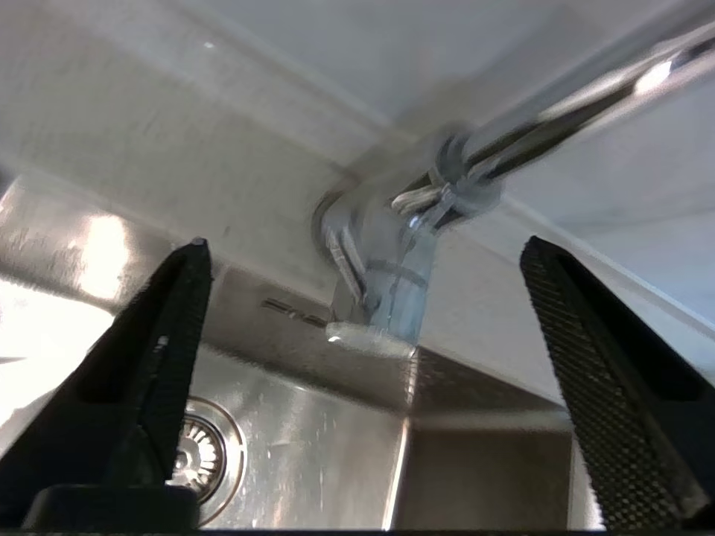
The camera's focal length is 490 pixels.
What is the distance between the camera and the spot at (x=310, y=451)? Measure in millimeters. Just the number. 481
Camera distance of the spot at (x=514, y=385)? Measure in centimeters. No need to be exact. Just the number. 41
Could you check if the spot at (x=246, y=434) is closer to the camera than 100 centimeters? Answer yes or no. yes
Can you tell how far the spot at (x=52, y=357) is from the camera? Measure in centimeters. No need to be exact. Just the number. 38
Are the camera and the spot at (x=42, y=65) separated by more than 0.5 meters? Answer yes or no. no
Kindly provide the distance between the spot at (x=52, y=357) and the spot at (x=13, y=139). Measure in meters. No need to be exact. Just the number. 0.23
